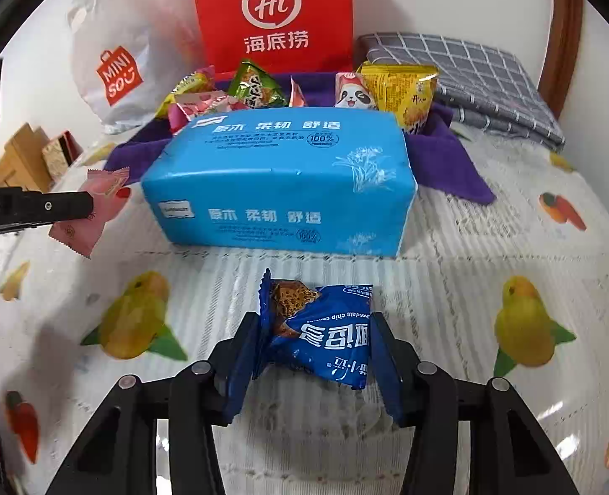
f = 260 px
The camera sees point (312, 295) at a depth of 11.9 centimetres.
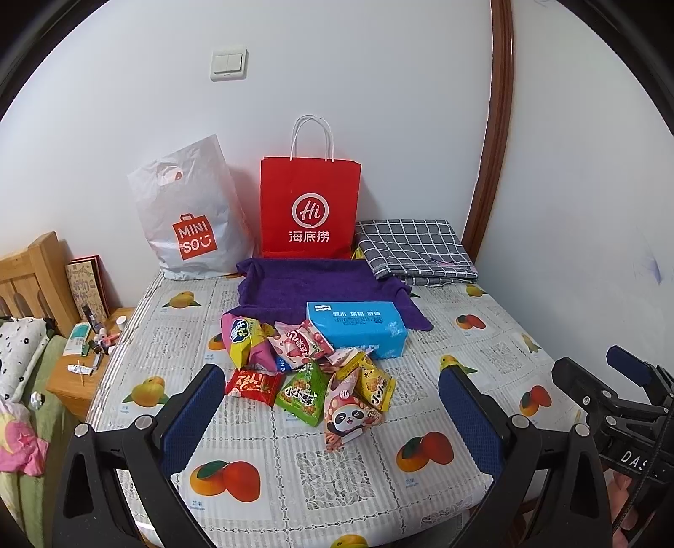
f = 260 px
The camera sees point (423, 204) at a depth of 75.0 centimetres.
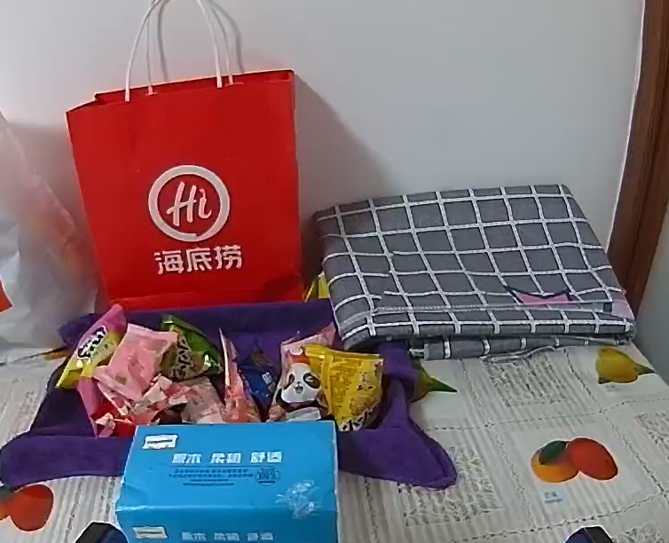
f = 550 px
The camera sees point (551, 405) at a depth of 48.9 centimetres.
